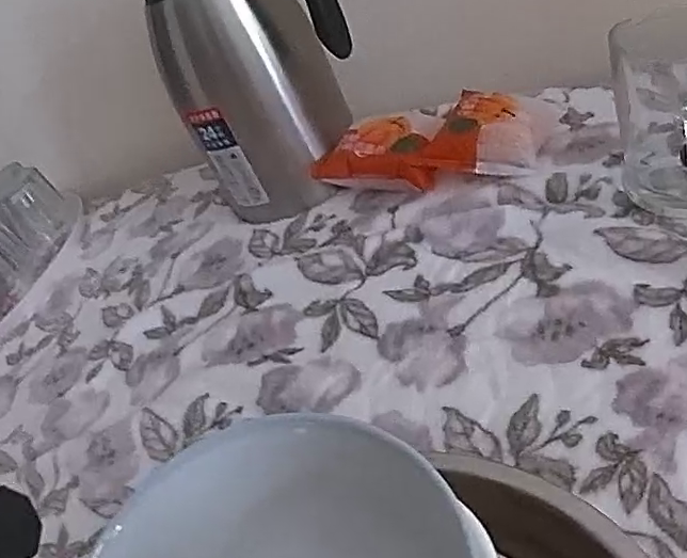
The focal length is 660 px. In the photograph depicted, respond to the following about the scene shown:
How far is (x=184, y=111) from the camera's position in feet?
1.686

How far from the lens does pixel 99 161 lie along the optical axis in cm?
76.3

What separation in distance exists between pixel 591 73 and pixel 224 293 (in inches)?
14.67

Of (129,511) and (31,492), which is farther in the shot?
(31,492)

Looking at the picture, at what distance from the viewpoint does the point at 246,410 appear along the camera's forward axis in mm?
404

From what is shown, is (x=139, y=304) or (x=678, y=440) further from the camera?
(x=139, y=304)

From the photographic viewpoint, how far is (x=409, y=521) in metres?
0.143

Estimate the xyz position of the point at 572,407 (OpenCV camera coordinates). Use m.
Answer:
(0.115, 0.063, 0.310)

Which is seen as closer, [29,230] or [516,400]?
[516,400]

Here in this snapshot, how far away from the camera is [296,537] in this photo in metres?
0.168

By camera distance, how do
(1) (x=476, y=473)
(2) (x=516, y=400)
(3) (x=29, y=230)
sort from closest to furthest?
(1) (x=476, y=473) → (2) (x=516, y=400) → (3) (x=29, y=230)

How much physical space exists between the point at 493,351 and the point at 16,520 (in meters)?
0.276

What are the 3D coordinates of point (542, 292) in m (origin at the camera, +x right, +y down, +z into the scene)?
(0.116, 0.006, 0.375)

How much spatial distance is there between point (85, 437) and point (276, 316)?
0.169 m

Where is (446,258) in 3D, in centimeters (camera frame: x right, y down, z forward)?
(6.7, -1.4, 42.8)

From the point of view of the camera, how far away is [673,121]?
1.105 ft

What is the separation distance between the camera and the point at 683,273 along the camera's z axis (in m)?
0.341

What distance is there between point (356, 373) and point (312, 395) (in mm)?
30

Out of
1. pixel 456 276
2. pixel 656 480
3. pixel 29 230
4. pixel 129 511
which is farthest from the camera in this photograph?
pixel 29 230

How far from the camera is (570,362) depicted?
0.331 meters

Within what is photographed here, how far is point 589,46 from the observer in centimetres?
53.9

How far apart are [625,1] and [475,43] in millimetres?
140

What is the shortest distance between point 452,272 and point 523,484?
0.206 meters
